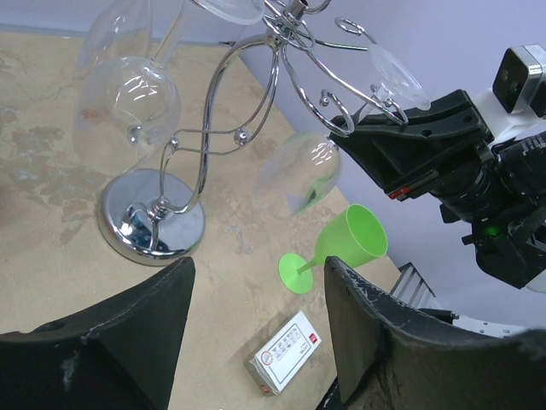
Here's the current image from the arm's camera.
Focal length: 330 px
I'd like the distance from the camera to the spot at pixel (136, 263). 42.2 cm
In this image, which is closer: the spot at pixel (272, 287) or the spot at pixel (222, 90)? the spot at pixel (272, 287)
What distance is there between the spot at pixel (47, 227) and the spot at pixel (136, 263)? 10.7 cm
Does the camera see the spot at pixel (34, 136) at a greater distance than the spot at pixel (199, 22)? no
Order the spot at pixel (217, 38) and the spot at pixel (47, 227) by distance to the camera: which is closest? the spot at pixel (47, 227)
